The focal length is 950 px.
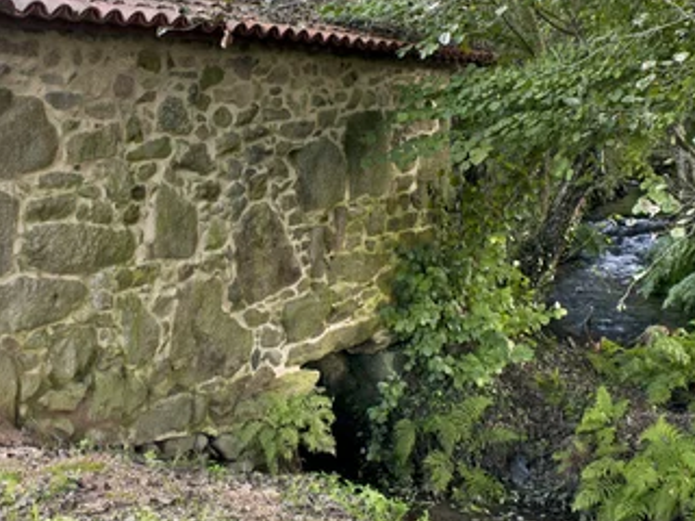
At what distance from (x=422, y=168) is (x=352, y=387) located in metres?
1.93

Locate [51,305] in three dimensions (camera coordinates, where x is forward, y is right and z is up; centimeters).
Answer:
(516, -164, -25)

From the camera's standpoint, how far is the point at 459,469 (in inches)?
295

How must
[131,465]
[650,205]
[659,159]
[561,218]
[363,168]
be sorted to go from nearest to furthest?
1. [650,205]
2. [131,465]
3. [363,168]
4. [561,218]
5. [659,159]

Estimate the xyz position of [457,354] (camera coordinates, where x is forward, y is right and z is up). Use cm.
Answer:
(799, 90, -78)

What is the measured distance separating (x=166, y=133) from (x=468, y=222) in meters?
3.42

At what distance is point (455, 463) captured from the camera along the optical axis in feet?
24.6

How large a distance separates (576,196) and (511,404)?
10.6ft

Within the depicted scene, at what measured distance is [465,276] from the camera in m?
8.06

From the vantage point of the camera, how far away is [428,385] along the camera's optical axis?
309 inches

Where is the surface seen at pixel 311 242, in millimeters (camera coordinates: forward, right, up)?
(6958, -265, 135)

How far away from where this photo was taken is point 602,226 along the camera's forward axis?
14.0 metres

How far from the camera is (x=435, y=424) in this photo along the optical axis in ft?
24.6

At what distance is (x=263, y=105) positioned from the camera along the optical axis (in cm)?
632

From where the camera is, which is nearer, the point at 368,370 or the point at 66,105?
the point at 66,105

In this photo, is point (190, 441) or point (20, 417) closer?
point (20, 417)

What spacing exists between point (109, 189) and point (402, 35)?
2759 millimetres

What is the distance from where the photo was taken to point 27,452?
4868 millimetres

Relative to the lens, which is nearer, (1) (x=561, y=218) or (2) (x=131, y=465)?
(2) (x=131, y=465)

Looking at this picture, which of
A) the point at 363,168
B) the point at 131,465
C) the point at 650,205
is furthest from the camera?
the point at 363,168

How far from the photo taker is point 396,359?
7892 millimetres

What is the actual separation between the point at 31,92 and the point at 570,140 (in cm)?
337

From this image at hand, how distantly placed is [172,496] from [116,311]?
4.10 ft
